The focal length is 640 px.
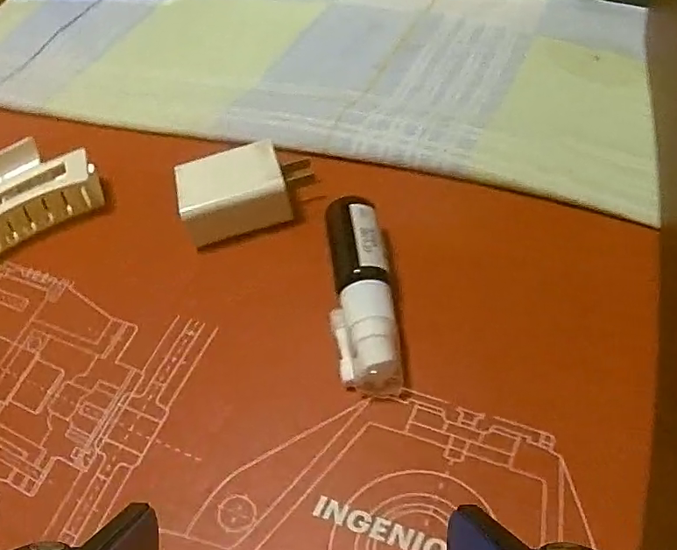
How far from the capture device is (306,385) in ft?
0.853

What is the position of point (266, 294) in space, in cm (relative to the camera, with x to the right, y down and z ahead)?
(-3.2, 0.9, 29.2)

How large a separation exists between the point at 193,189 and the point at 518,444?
0.612ft

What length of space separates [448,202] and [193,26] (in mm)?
259

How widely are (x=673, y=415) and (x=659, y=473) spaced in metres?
0.020

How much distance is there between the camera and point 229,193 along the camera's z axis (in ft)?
0.990

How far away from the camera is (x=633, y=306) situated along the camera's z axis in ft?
0.861

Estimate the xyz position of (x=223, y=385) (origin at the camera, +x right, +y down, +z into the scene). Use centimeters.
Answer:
(-4.7, 4.5, 26.5)

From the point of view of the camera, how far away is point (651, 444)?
0.222 meters

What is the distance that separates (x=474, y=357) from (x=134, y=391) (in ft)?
0.469

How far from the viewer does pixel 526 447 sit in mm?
230

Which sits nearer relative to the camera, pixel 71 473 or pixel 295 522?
pixel 295 522

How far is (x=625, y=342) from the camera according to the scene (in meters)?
0.251

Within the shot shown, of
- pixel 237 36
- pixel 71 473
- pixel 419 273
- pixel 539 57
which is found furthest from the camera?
pixel 237 36

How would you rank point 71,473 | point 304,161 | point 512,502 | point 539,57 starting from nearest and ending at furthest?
point 512,502
point 71,473
point 304,161
point 539,57

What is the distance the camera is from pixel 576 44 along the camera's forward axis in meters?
0.380

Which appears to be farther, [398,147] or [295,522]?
[398,147]

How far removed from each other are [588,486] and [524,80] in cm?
23.9

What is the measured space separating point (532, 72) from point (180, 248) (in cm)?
22.5

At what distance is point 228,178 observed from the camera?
30.9 centimetres

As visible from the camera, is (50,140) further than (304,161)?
Yes

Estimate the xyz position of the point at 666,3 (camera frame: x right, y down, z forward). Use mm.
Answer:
(170, -146, 290)

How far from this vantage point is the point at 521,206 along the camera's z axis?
1.001 feet
